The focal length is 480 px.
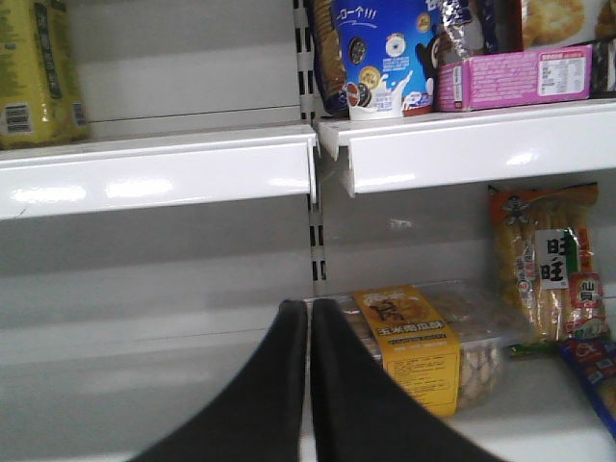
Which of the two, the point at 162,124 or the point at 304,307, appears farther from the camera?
the point at 162,124

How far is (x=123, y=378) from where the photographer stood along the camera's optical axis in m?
0.601

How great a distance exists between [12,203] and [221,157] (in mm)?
115

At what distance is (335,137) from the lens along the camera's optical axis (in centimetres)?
25.0

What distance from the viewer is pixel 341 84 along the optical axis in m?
0.482

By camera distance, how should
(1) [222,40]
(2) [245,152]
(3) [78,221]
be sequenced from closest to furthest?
(2) [245,152] < (1) [222,40] < (3) [78,221]

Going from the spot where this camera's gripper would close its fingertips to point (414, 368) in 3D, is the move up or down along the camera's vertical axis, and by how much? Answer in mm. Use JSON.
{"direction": "down", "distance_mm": 109}

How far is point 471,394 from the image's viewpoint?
1.528ft

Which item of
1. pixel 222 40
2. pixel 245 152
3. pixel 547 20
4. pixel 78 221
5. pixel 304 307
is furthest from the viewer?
pixel 78 221

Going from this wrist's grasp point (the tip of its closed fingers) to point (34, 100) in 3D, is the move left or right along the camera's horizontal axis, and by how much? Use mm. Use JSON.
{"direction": "left", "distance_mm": 267}

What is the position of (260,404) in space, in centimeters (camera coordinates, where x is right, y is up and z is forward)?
(-0.7, -2.8, 7.2)

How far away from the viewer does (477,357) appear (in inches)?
17.55

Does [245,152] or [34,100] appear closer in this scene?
[245,152]

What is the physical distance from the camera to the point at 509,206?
1.907ft

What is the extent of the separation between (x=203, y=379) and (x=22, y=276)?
0.284 m

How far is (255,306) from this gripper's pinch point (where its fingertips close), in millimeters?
540

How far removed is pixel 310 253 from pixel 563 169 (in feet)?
1.401

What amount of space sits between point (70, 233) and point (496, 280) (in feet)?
1.809

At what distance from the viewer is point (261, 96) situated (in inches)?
23.11

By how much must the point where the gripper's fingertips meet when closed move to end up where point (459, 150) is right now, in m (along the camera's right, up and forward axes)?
(0.072, 0.061, 0.109)

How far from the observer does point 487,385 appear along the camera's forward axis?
47.1 cm

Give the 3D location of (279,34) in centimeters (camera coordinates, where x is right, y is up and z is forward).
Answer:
(-3.6, 21.7, 56.9)

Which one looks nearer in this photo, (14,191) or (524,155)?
(524,155)

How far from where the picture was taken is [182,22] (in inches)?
22.14

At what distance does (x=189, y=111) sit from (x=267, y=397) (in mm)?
554

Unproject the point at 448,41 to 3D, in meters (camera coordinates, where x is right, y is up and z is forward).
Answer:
(0.136, 0.172, 0.472)

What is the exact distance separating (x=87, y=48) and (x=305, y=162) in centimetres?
43.6
